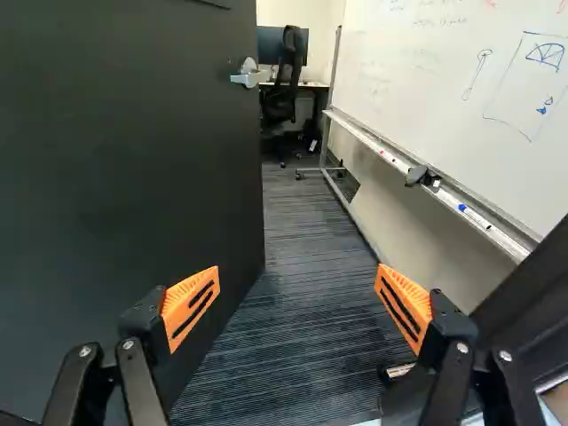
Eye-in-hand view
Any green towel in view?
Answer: no
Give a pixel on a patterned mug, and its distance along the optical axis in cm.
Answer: This photo doesn't show any patterned mug.
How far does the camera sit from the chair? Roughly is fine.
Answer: The depth is 203 centimetres.
